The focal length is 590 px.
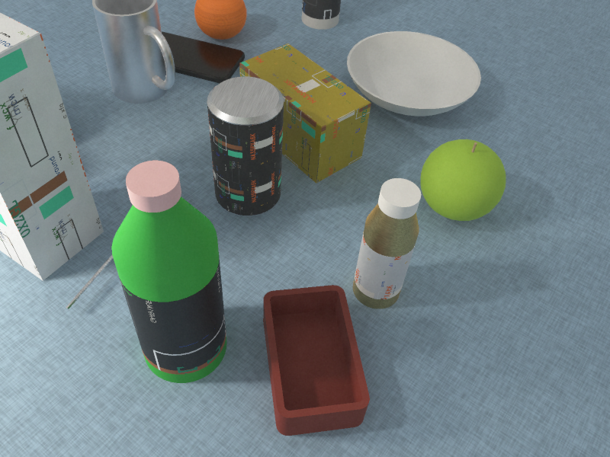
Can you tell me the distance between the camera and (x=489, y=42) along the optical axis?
32.01 inches

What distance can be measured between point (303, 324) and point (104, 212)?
229 mm

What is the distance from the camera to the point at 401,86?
72.7 centimetres

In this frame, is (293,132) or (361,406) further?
(293,132)

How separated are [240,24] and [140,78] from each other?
16.9 centimetres

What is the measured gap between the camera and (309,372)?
46.8 centimetres

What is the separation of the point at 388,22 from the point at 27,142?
0.565 metres

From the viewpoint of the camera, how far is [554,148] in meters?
0.671

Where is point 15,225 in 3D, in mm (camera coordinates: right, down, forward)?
(-226, -3, 457)

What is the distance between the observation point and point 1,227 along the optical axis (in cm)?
48.3

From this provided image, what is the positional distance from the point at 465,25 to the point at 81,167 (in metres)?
0.594

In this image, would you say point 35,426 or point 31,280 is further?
point 31,280

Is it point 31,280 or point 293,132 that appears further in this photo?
point 293,132

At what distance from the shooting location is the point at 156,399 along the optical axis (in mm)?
449

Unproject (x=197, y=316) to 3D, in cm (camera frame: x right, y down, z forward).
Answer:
(-7.3, 6.0, 39.8)

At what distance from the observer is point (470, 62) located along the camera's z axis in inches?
28.10

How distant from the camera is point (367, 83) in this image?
719 millimetres

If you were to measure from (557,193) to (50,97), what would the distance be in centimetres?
49.7

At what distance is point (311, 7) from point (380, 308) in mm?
465

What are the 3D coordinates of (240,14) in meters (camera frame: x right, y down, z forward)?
(-0.082, -0.274, 0.748)

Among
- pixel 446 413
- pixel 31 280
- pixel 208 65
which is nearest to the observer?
pixel 446 413

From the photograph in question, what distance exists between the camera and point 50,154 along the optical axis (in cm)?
45.4

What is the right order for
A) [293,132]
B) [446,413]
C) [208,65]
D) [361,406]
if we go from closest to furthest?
[361,406]
[446,413]
[293,132]
[208,65]
